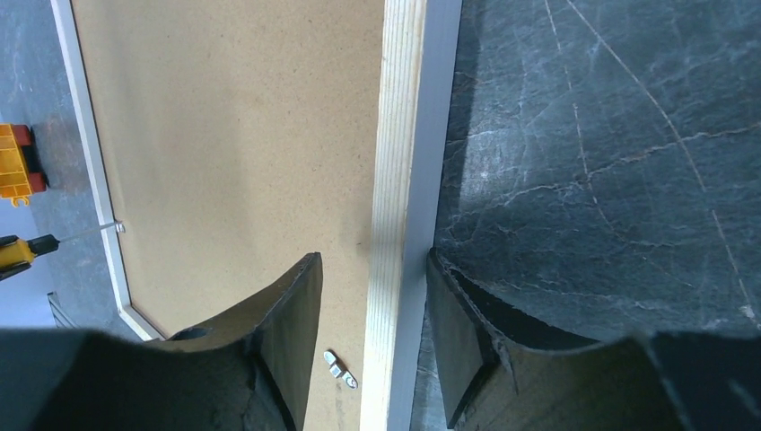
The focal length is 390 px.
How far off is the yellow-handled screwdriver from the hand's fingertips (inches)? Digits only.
11.1
